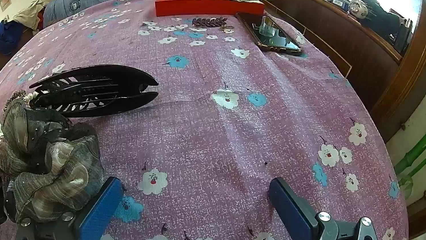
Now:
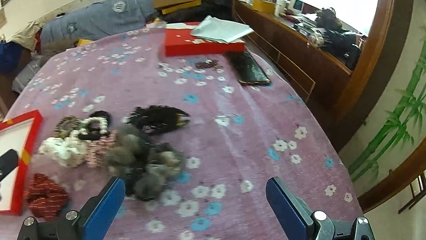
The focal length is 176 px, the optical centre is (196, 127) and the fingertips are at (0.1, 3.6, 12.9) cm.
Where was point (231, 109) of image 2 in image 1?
[243, 81]
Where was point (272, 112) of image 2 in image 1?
[312, 94]
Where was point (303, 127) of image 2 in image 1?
[361, 124]
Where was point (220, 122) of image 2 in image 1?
[222, 100]
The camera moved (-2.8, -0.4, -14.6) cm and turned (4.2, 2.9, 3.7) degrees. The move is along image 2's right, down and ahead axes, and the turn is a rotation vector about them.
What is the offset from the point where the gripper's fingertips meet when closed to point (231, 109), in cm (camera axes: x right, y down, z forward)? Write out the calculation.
In image 1: (243, 81)
Lens distortion: too large to triangulate
Depth by eye ≈ 32.6 cm
Right of the camera ≈ 6.7 cm
Down from the camera ≈ -3.3 cm
From the fingertips = (right, down, depth) - fingertips = (6.7, -3.3, 32.6) - (0.1, 3.6, 12.9) = (6.6, -6.9, 19.7) cm
Would the fingertips close on that exact spot? no
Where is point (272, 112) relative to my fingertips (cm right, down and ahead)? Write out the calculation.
In image 1: (312, 94)
Lens distortion: too large to triangulate
Depth by eye ≈ 31.9 cm
Right of the camera ≈ 14.9 cm
Down from the camera ≈ -2.9 cm
From the fingertips = (right, down, depth) - fingertips = (14.9, -2.9, 31.9) - (0.1, 3.6, 12.9) = (14.8, -6.5, 19.0) cm
Would the fingertips close on that exact spot? no
